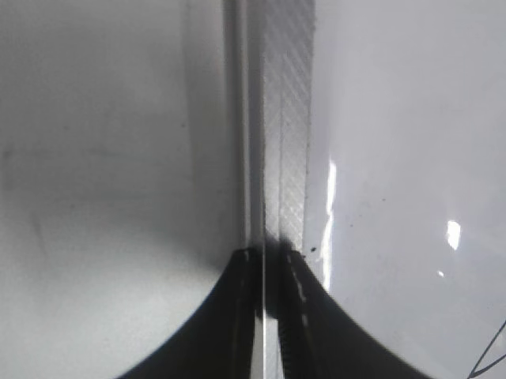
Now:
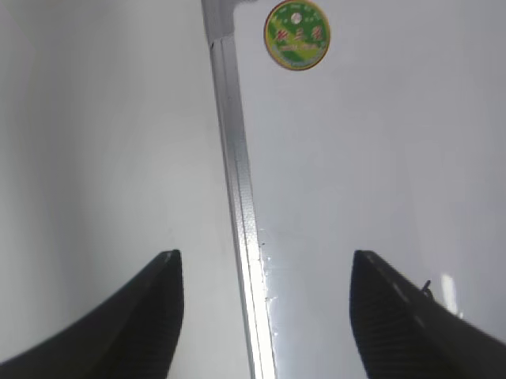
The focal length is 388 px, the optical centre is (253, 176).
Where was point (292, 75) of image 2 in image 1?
out of view
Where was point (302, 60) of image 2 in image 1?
out of view
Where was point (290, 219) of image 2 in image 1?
[380, 173]
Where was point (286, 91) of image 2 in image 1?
out of view
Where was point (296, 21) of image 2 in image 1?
out of view
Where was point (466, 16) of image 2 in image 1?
out of view
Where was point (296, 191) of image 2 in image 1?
[409, 104]
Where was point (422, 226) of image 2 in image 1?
out of view
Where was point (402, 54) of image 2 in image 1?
out of view
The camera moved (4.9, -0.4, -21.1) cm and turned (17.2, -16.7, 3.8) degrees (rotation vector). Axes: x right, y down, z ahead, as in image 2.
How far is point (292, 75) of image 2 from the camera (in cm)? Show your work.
Same point in image 1: out of view, so can't triangulate
Estimated depth ≈ 31.5 cm
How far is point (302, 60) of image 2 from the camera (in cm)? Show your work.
Same point in image 1: out of view, so can't triangulate
Estimated depth ≈ 31.6 cm
